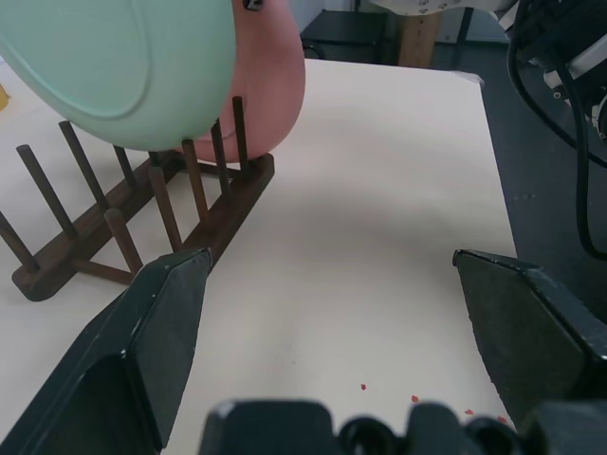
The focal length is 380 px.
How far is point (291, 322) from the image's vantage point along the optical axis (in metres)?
0.246

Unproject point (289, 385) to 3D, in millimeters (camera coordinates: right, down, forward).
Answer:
(-7, 90, 215)

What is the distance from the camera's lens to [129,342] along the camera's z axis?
0.060 m

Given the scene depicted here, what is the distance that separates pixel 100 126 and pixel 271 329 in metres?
0.165

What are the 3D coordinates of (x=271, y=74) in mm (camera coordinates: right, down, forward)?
(-23, -118, 280)

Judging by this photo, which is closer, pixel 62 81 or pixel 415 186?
pixel 62 81

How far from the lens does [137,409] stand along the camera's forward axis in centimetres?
6.4

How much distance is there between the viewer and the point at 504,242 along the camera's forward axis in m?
0.301

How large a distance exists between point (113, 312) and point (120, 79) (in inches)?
6.77

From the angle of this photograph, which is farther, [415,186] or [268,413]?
[415,186]

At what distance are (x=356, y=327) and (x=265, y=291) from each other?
0.069m

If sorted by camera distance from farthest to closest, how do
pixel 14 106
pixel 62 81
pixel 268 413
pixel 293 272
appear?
1. pixel 14 106
2. pixel 293 272
3. pixel 62 81
4. pixel 268 413

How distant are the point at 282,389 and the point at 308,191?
0.190 m

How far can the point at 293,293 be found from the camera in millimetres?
264

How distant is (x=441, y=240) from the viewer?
30.2 centimetres

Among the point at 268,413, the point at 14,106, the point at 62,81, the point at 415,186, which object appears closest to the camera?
the point at 268,413

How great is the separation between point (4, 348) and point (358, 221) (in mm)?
266

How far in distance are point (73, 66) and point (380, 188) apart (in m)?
0.257

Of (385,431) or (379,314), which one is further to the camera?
(379,314)

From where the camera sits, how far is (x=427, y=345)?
9.17 inches

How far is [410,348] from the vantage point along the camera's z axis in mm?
232

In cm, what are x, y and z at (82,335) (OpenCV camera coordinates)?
(-3.8, 1.8, 6.3)

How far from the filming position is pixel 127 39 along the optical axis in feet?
0.580
